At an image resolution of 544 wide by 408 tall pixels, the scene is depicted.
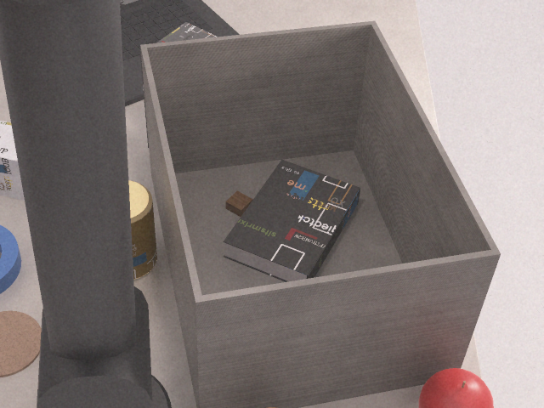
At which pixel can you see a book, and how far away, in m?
(291, 223), 1.121 m

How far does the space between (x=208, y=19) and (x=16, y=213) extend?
501 mm

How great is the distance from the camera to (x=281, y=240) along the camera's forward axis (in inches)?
43.29

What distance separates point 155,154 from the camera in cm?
105.5

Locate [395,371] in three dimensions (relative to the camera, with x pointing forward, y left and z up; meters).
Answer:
(0.962, -0.136, -0.184)

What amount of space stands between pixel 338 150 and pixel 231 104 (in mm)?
192

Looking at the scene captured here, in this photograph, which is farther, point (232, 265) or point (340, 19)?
point (340, 19)

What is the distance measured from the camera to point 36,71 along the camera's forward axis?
545mm

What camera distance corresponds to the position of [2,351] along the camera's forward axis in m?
1.002

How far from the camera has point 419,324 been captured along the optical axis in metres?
0.905

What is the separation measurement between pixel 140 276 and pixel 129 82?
1.245 feet

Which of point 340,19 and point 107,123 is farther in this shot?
point 340,19

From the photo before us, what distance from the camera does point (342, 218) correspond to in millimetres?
1134

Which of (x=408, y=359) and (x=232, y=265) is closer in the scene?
(x=408, y=359)

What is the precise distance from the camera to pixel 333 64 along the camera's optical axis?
3.746 ft

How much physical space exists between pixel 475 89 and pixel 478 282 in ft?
6.188

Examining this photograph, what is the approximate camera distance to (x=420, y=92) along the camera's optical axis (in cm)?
137.0

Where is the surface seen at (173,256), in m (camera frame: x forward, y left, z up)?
(0.993, 0.112, -0.060)
